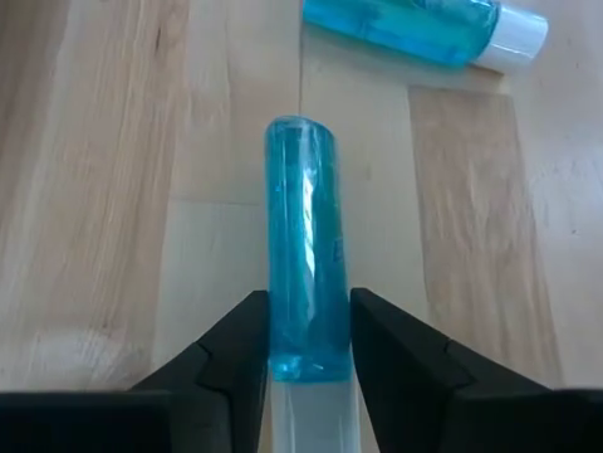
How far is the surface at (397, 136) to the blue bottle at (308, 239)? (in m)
0.071 meters

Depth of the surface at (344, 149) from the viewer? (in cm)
14.8 centimeters

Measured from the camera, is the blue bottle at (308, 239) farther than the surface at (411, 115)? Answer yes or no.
No

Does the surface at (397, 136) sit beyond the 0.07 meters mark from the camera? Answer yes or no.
Yes

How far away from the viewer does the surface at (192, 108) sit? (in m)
0.140 meters

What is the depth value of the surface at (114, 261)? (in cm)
12.0 centimeters

